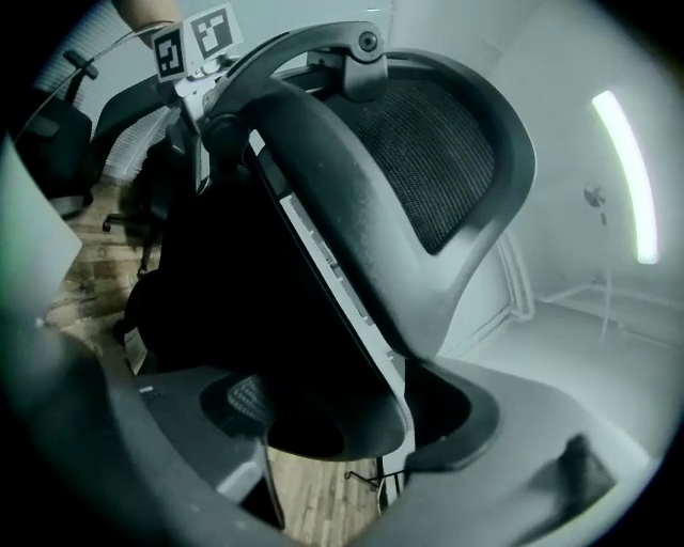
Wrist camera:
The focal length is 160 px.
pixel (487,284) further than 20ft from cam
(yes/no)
No
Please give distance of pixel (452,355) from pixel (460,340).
0.9ft
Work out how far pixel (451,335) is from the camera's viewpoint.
6.8ft
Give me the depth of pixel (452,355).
6.9ft
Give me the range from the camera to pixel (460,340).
6.8ft
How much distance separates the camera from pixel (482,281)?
6.5ft
